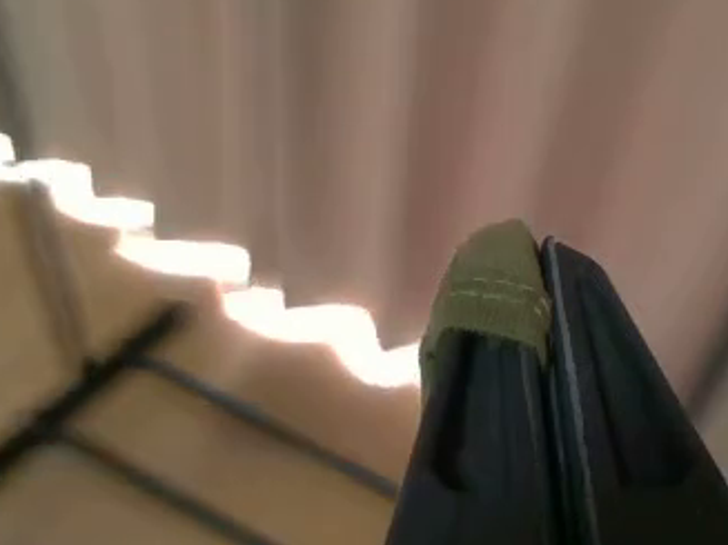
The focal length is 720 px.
| pixel 308,170 range from camera | 39 inches |
| larger camera distance pixel 174,210 or pixel 671,32 | Pixel 174,210 |
| less depth (pixel 152,537 vs pixel 348,357) | Pixel 152,537 |
| depth reading for pixel 176,156 | 43 inches |
| pixel 419,125 range from camera | 34 inches |
| pixel 152,537 to pixel 419,125 straight line | 23 inches |
| true distance pixel 308,170 to pixel 176,156 | 8 inches |
